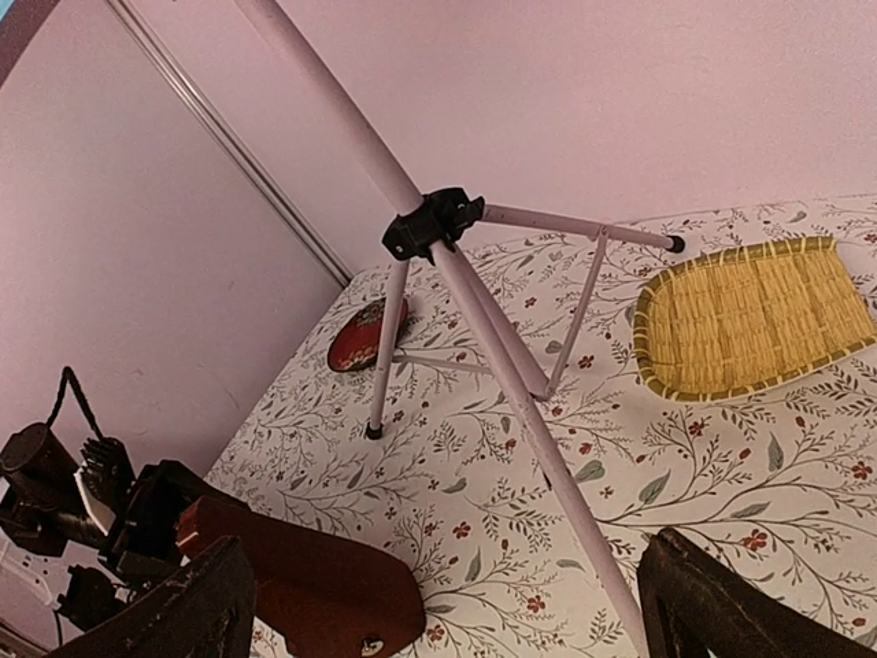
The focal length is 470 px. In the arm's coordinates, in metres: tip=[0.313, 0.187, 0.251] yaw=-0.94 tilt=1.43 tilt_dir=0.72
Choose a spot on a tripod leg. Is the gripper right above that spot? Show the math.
Tripod leg: pixel (583, 521)
Going straight down, the gripper lands: below the picture
Offset right in the picture ~ -0.003 m
Offset up in the picture ~ 0.081 m
Picture right, in the arm's axes = (cos(yaw), sin(yaw)) = (cos(-0.94), sin(-0.94)) = (0.590, -0.808)
Picture up, in the arm's axes = (-sin(yaw), cos(yaw)) = (0.808, 0.590)
Move = offset right * picture right + offset up * picture up = -0.003 * (0.590, -0.808) + 0.081 * (0.808, 0.590) = (0.064, 0.050) m
New position = tip + move = (0.313, 0.187) + (0.064, 0.050) = (0.377, 0.237) m
Distance to move = sqrt(0.064**2 + 0.050**2) = 0.081 m
Lined up (within 0.02 m)? 0.081 >= 0.02, so no
